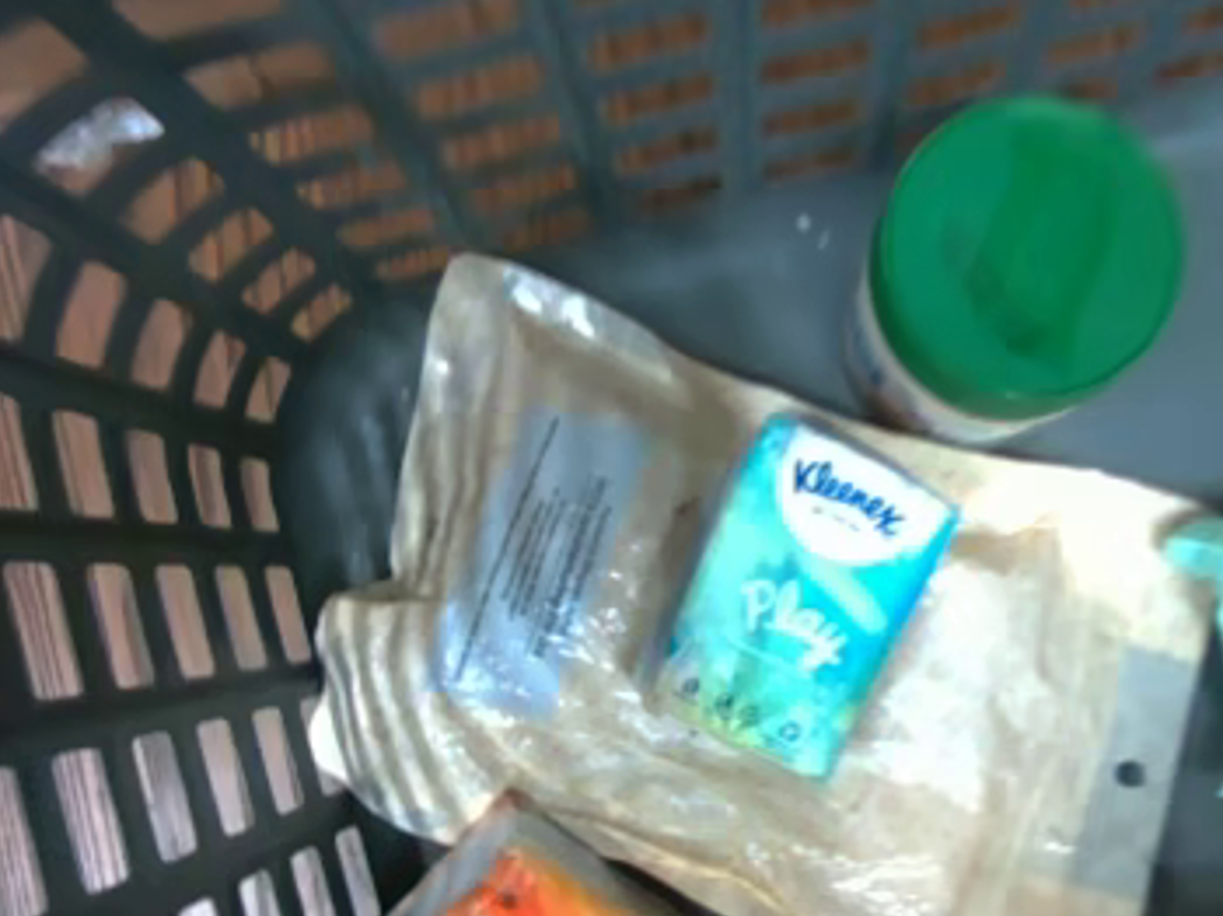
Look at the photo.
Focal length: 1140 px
Operator: After turning the printed photo 180 degrees, which side of the small teal foil-wrapped packet at (833, 529) is the green-lidded jar on, right or left?
Robot: Left.
Operator: From the camera's view, does putting your hand on the right side of the green-lidded jar and pushing move the green-lidded jar toward the small teal foil-wrapped packet at (833, 529)?
Robot: Yes.
